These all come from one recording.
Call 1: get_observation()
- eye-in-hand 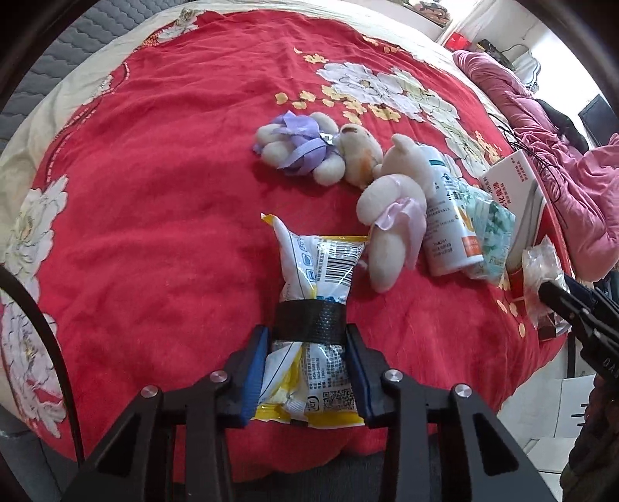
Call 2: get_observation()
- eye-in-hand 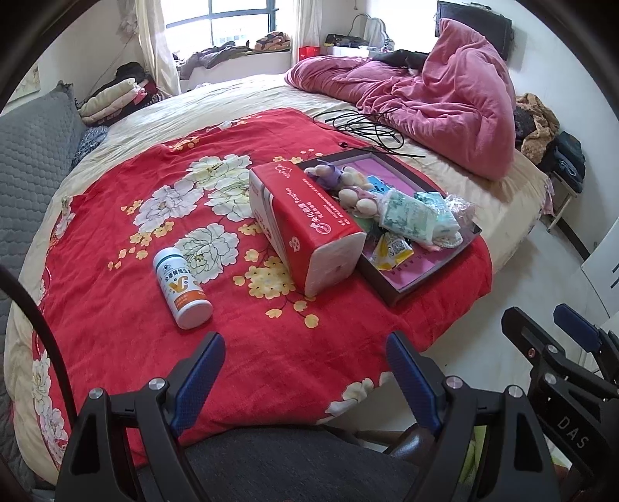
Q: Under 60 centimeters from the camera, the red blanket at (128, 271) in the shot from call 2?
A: Yes
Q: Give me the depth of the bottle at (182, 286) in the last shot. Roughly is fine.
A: About 25 centimeters
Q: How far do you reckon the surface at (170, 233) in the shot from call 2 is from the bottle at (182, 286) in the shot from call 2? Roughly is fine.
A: About 15 centimeters
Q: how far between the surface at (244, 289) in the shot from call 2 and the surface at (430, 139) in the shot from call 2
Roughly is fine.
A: About 61 centimeters
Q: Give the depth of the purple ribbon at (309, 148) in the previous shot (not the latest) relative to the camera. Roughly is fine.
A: About 14 centimeters
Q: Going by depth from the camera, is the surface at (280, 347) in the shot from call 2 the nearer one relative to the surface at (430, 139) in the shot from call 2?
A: Yes
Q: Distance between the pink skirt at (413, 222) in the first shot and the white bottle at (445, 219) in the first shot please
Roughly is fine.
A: About 7 centimeters
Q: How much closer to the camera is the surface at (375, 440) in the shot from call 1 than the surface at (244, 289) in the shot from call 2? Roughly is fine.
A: 18 centimeters
